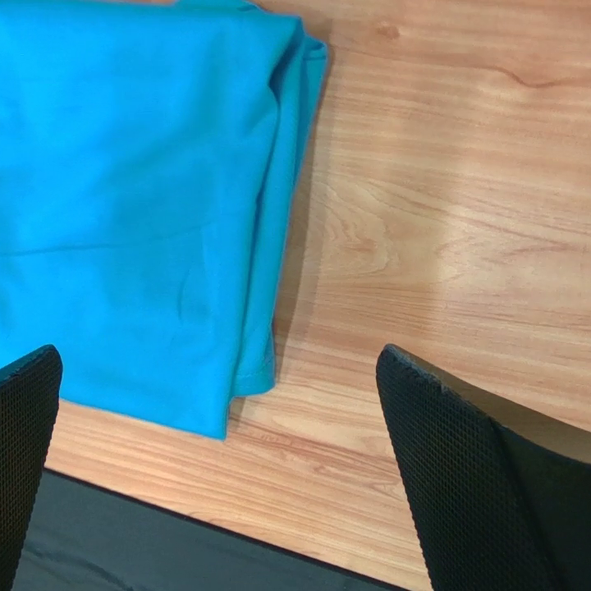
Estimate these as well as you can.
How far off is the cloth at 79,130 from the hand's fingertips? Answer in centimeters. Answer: 15.1 centimeters.
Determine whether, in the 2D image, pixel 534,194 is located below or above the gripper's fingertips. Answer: Above.
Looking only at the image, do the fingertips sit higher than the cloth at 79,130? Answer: No.
